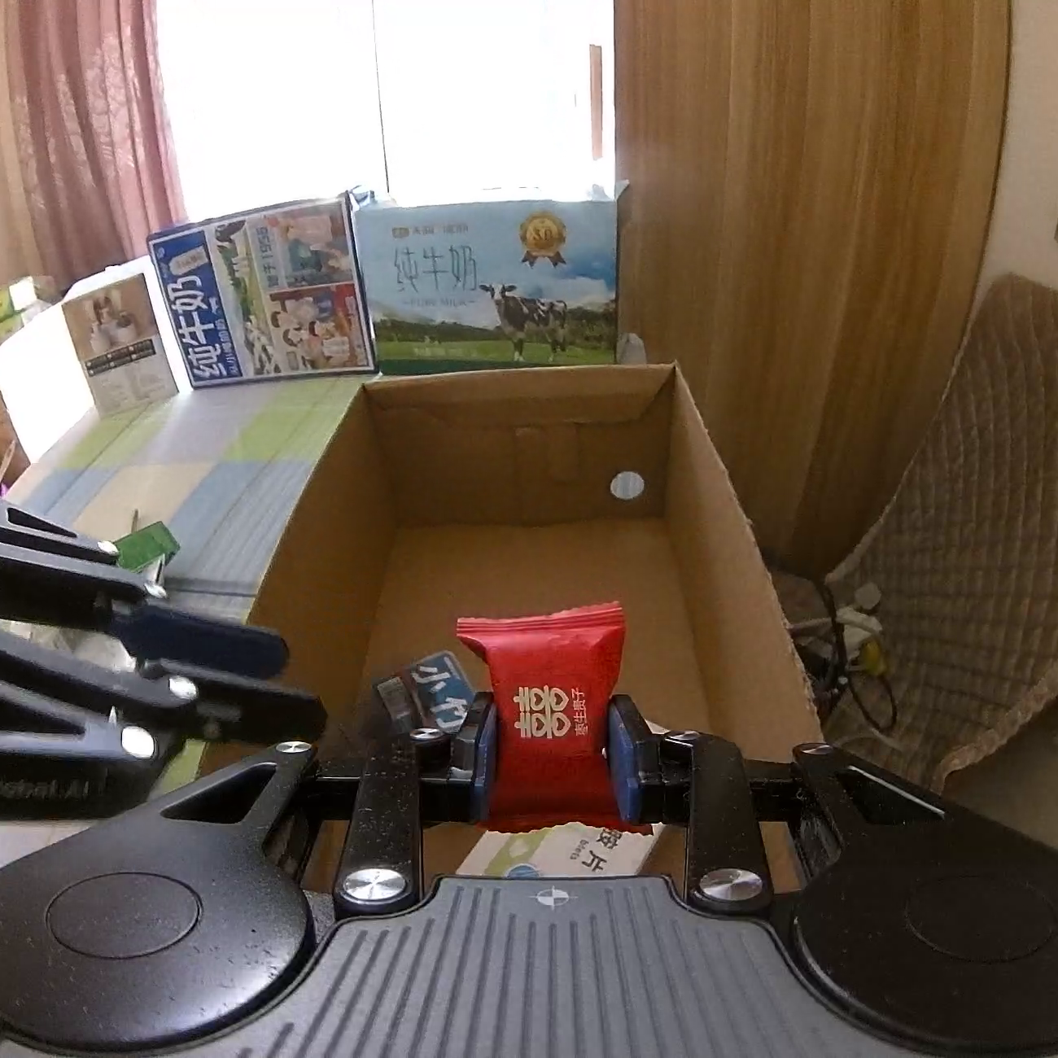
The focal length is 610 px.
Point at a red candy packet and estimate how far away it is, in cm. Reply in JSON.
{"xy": [555, 666], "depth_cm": 13.5}
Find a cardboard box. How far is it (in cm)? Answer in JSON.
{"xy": [469, 284], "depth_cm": 56.8}
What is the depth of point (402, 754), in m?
0.091
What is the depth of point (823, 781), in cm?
7.9
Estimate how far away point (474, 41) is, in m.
1.161
